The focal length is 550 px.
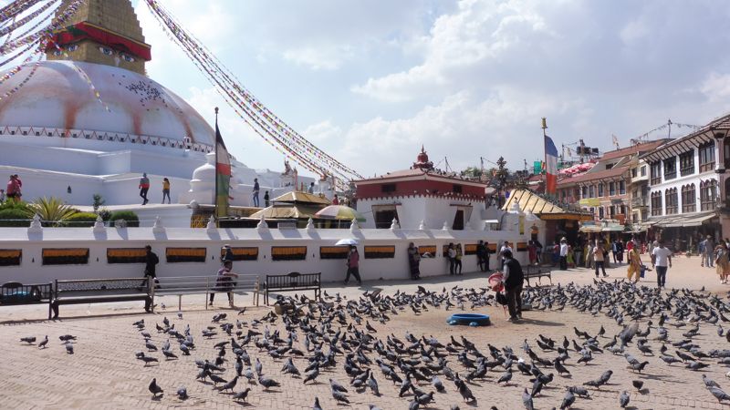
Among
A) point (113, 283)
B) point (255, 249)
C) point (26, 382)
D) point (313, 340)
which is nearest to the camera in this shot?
point (26, 382)

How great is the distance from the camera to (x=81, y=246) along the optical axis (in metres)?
17.7

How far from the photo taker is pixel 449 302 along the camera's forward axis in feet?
53.6

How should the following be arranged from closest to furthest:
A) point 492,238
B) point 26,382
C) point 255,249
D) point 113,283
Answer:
point 26,382, point 113,283, point 255,249, point 492,238

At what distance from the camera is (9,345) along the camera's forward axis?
10461mm

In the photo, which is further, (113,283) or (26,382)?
(113,283)

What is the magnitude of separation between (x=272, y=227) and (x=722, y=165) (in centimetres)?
3273

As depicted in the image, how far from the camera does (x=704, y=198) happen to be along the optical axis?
41688 mm

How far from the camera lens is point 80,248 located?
17.7 meters

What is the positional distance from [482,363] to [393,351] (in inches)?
78.1

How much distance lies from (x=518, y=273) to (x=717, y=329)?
4401 millimetres

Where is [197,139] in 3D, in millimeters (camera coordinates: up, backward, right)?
(5586, -47281, -14336)

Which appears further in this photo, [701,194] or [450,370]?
[701,194]

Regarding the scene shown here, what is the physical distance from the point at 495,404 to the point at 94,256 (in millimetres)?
14941

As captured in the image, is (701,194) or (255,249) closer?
(255,249)

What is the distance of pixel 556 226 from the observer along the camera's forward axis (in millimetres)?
35312

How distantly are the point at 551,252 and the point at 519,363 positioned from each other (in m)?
26.0

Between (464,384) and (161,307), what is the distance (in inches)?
425

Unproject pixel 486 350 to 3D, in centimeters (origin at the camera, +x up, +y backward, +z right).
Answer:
(-272, -1033, 228)

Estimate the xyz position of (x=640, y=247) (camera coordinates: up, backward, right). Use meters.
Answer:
(-3.29, -42.84, 21.34)

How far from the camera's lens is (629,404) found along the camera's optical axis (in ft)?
23.7

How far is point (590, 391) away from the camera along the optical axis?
7875 millimetres

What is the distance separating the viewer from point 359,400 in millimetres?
7566
